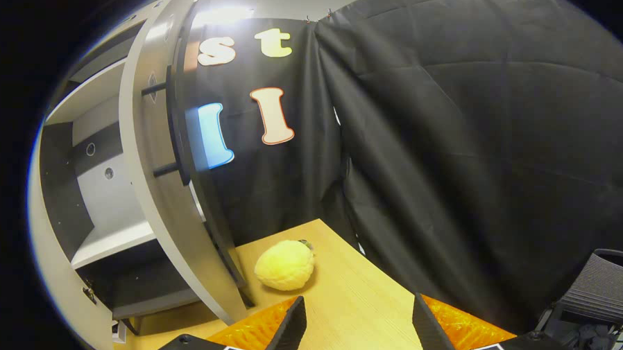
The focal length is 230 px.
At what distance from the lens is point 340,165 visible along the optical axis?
110.9 cm

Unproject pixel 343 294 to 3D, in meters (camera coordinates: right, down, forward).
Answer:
(0.079, 0.384, 0.540)

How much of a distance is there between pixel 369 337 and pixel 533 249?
22.70 inches

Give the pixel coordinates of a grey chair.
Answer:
[606,285]

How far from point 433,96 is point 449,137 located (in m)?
0.171

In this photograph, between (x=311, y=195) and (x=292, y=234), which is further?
(x=311, y=195)

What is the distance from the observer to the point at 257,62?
3.069ft

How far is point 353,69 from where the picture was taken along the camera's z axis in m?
0.895

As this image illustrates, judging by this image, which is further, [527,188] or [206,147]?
[206,147]

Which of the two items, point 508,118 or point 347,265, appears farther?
point 347,265

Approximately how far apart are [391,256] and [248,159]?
2.543 feet

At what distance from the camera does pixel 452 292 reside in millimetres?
597

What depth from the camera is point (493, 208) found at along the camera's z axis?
49.3 centimetres

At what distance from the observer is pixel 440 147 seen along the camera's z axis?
2.064 feet

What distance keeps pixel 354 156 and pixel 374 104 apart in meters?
0.305

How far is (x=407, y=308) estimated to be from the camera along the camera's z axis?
436 millimetres

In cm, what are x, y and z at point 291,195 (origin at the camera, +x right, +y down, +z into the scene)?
(-9.4, 10.8, 102.8)

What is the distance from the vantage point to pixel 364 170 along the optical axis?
3.192 ft
